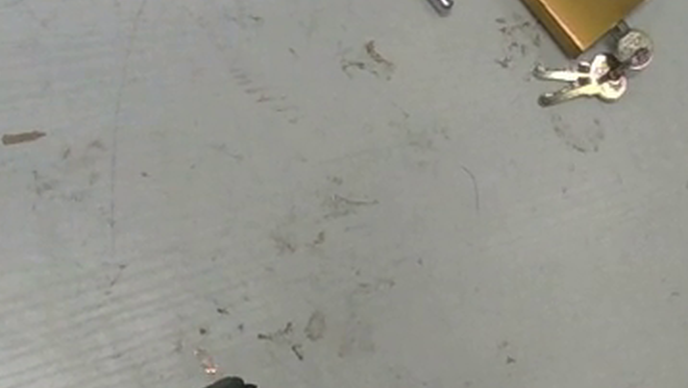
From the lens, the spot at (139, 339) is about 289 millimetres away.
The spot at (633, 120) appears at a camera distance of 358 millimetres.
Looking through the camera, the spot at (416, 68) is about 340 millimetres away.
